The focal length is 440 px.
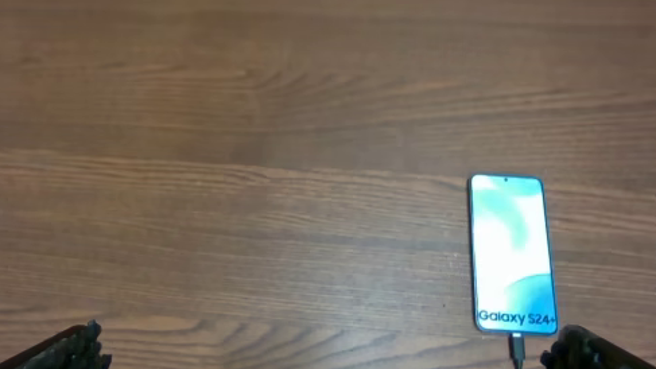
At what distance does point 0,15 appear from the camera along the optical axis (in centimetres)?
53.3

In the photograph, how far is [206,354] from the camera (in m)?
0.40

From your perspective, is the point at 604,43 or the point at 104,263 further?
the point at 604,43

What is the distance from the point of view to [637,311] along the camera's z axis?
1.395 feet

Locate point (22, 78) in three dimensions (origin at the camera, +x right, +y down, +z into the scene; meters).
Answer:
(-0.360, -0.124, 0.500)

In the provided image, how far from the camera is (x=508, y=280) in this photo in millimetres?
426

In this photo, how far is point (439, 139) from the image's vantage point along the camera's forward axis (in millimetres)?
486

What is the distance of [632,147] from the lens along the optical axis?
0.49 metres

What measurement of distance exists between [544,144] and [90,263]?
1.619ft

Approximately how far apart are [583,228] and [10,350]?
574 mm

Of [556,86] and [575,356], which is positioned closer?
[575,356]

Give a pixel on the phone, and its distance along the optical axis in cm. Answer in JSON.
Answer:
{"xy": [509, 252], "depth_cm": 43.7}

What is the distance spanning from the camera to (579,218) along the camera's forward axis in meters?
0.46

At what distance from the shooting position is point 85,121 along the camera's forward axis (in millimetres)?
481

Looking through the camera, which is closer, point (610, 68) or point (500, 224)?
point (500, 224)

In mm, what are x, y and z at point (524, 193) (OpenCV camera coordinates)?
(202, 9, 458)

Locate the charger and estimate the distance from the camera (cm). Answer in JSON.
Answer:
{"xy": [517, 348], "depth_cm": 40.5}

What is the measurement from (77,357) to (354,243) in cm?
37.0

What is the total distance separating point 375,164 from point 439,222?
0.09 metres
